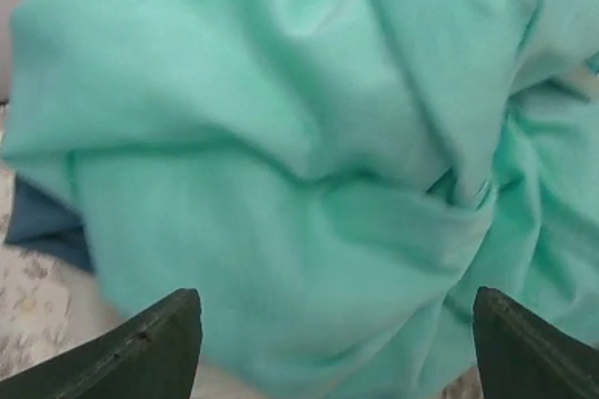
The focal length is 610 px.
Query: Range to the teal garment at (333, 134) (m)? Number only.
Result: 0.19
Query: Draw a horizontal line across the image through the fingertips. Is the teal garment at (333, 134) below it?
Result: no
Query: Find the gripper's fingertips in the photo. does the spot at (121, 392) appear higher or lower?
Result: lower
